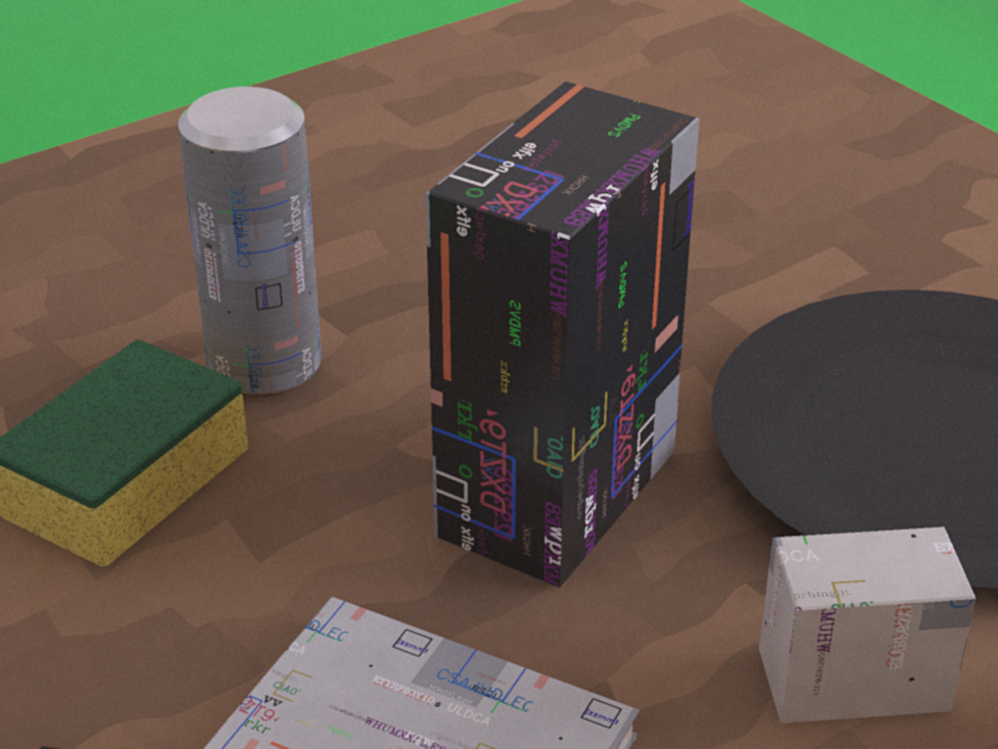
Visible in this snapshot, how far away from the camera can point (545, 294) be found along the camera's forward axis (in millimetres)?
639

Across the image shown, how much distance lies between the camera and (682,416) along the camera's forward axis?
80.8 centimetres

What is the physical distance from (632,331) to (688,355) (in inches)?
6.04

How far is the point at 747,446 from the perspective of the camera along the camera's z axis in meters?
0.770

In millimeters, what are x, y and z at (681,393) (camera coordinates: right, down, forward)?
(84, 9, 823)

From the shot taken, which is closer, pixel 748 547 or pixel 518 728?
pixel 518 728

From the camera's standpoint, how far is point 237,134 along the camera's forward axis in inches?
29.26

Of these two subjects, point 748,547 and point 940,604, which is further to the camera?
point 748,547

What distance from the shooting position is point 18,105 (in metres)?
2.698

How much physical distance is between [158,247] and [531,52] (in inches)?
11.67

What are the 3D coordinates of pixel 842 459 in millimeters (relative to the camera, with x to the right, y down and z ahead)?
(149, 37, 778)

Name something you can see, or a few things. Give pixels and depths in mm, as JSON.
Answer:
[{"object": "sponge", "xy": [120, 451], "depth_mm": 728}]

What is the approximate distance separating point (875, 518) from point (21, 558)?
13.82 inches

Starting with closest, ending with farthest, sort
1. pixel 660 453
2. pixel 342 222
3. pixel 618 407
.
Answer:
pixel 618 407, pixel 660 453, pixel 342 222

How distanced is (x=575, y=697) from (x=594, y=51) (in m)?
0.551

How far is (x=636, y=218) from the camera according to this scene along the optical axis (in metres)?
0.667

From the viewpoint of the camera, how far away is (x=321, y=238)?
0.929 meters

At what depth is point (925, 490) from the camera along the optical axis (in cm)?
76.1
